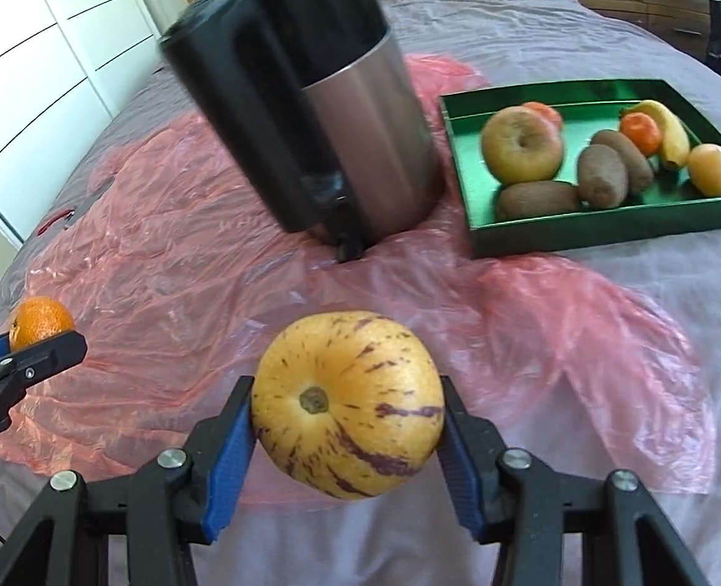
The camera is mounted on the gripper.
[request] Estimate the distance from the camera to pixel 248,516.
[reply] 196 millimetres
[request] Please estimate how far pixel 584,387 lies from pixel 510,368.
[reply] 43 millimetres
[request] Please compute the straight-line distance between pixel 248,516 and pixel 542,171.
[reply] 312 millimetres
